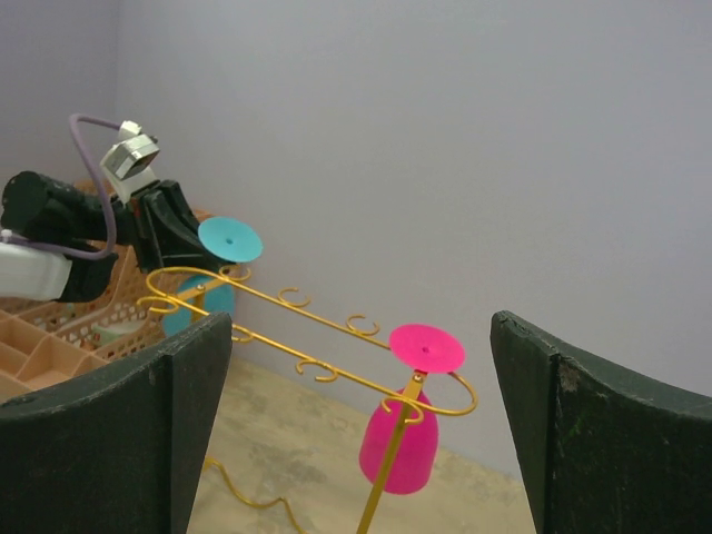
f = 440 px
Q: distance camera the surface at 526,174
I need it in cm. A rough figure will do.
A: 65 centimetres
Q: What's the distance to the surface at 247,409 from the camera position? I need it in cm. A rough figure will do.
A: 77 centimetres
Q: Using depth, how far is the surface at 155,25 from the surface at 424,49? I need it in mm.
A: 496 millimetres
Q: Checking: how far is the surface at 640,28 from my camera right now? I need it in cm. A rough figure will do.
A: 55 centimetres
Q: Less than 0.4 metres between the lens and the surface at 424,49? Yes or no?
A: No
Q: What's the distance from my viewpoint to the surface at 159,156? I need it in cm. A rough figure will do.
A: 85 centimetres
